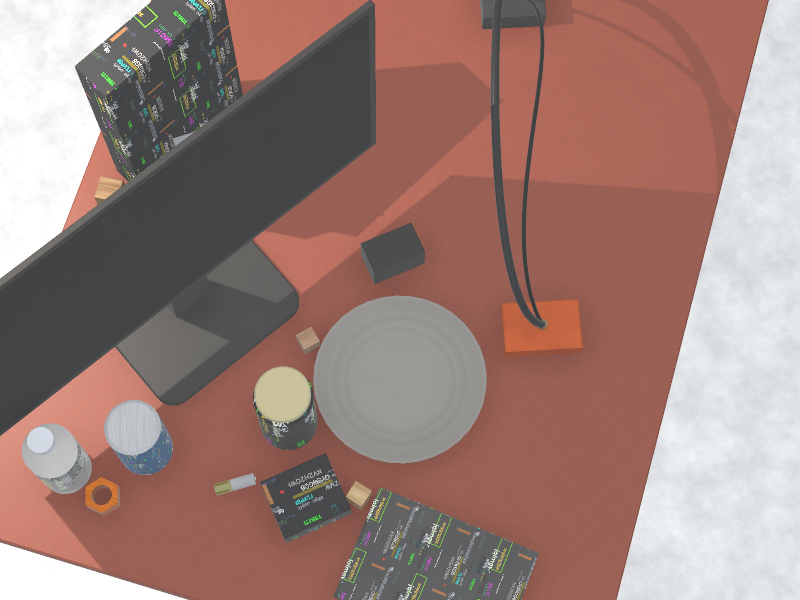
the bottle at (56, 458) range from camera: 1.86 metres
the monitor at (190, 237) distance to camera: 1.82 metres
straight-line distance the spot at pixel (138, 155) to the bottle at (56, 458): 0.39 metres
